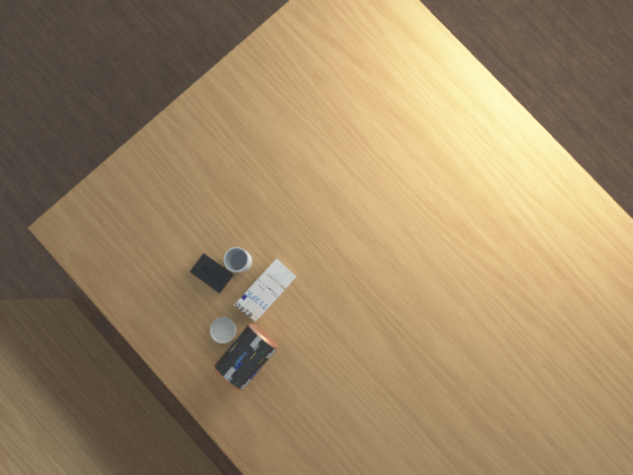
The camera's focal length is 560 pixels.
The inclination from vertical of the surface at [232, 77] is 90°.
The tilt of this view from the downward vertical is 6°.
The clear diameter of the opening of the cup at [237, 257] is 1.7 inches.
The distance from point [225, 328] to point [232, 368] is 4.1 inches.
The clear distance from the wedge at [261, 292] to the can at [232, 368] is 0.6 inches.
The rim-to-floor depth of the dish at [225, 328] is 0.3 inches.
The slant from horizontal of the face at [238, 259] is 1°.
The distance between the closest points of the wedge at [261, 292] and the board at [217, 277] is 1.6 inches.
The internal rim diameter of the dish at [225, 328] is 1.9 inches.
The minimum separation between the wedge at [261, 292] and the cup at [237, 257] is 1.2 inches.
